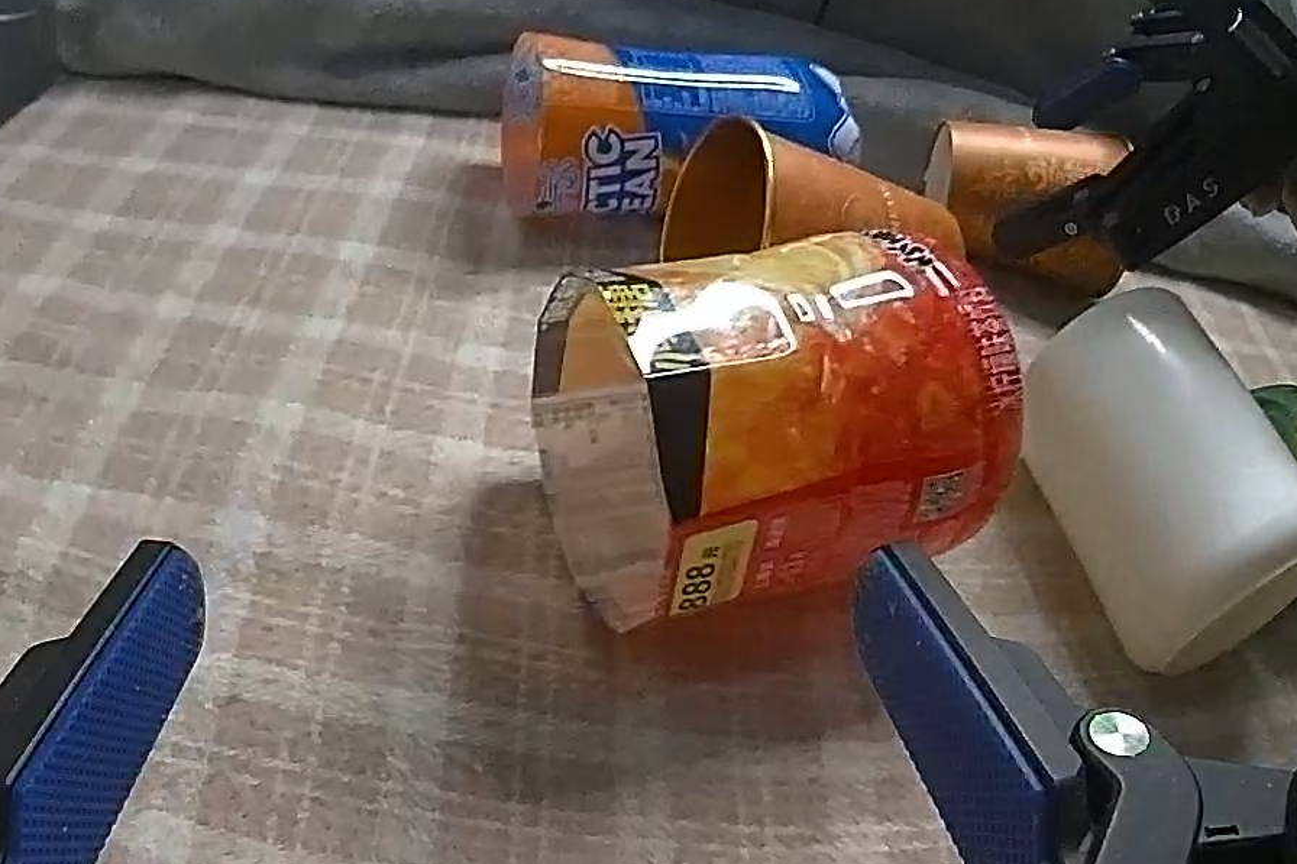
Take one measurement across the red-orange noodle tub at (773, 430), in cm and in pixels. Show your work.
Actual size ~ 7.2 cm
Opposite edges: (754, 254), (808, 588)
Size in the image = sqrt((808 - 754)**2 + (588 - 254)**2) = 338 px
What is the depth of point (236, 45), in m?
0.355
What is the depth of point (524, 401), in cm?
25.3
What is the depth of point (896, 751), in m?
0.179
